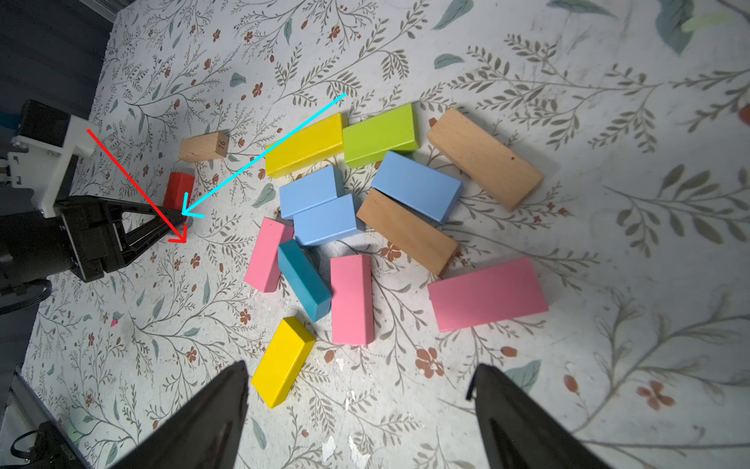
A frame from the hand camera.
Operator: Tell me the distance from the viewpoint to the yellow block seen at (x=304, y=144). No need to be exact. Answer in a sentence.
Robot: Relative to the camera, the yellow block seen at (x=304, y=144) sits at a depth of 0.24 m.
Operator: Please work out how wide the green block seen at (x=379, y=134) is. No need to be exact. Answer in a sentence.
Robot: The green block seen at (x=379, y=134) is approximately 0.03 m in width.
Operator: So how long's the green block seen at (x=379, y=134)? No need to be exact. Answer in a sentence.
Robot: The maximum extent of the green block seen at (x=379, y=134) is roughly 0.06 m.
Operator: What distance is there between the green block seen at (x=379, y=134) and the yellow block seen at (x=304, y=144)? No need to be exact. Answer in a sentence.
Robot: Between the green block seen at (x=379, y=134) and the yellow block seen at (x=304, y=144), the distance is 0.08 m.
